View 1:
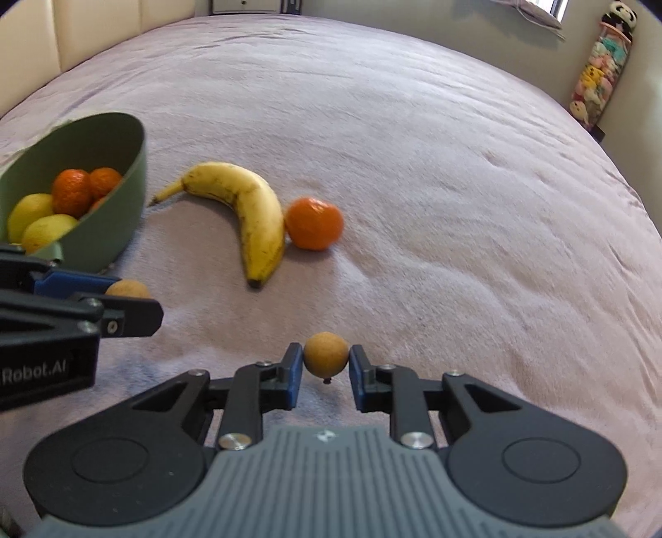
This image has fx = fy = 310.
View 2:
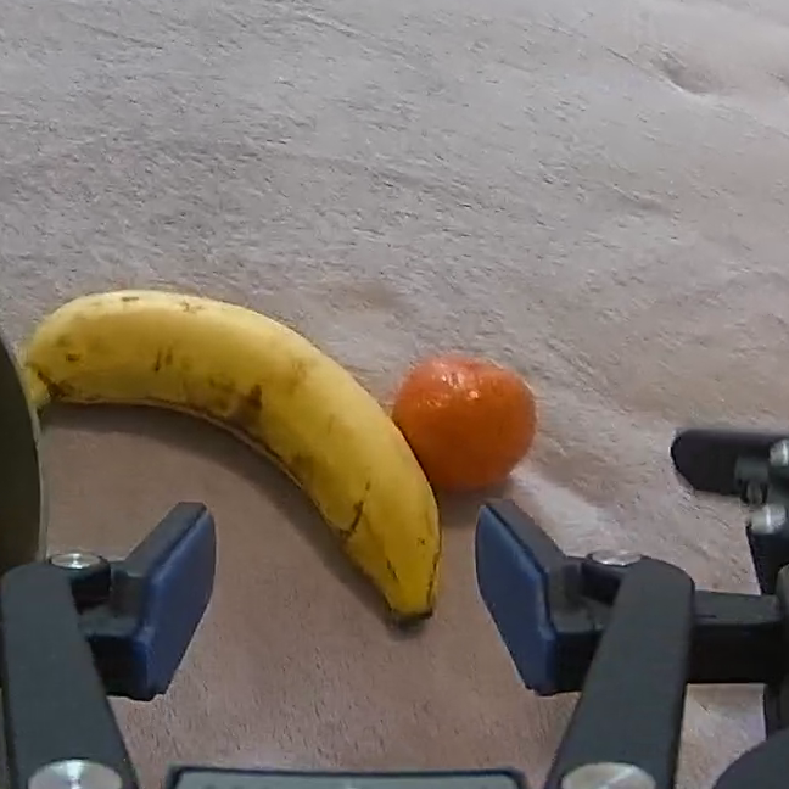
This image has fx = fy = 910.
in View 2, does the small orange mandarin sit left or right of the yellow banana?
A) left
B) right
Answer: B
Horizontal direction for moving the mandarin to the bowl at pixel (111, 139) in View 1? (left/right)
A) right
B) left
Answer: B
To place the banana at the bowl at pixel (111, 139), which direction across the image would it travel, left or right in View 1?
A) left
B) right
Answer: A
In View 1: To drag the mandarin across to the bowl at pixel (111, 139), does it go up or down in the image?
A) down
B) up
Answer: B
